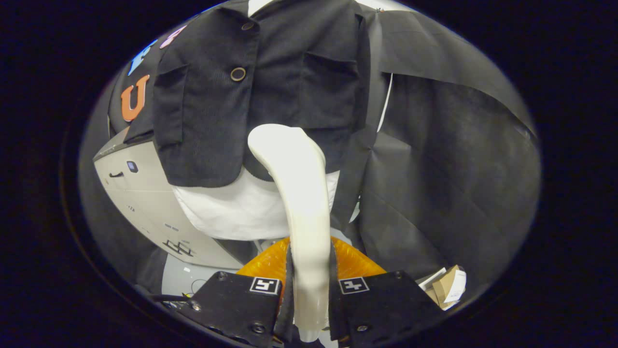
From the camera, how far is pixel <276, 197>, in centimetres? 26.8
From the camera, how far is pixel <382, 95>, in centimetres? 64.9
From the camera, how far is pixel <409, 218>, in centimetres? 70.3
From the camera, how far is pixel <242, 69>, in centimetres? 14.7
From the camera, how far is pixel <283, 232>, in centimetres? 31.6
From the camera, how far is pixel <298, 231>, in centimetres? 10.8
